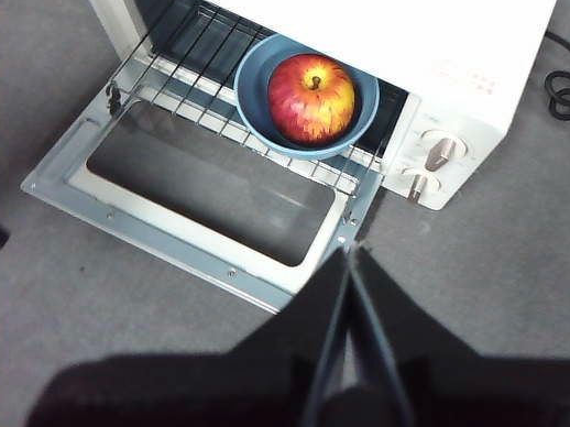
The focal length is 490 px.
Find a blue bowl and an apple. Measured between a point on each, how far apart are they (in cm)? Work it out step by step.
Blue bowl: pixel (253, 72), depth ≈ 42.0 cm
Apple: pixel (310, 88), depth ≈ 40.0 cm
Offset across the image ≈ 5.3 cm
Depth offset = 42.0 − 40.0 = 2.0 cm
Distance = √(offset across the image² + depth offset²) = √(5.3² + 2.0²) = 5.7 cm
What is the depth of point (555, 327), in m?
0.49
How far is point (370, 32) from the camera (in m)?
0.35
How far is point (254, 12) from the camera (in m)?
0.34
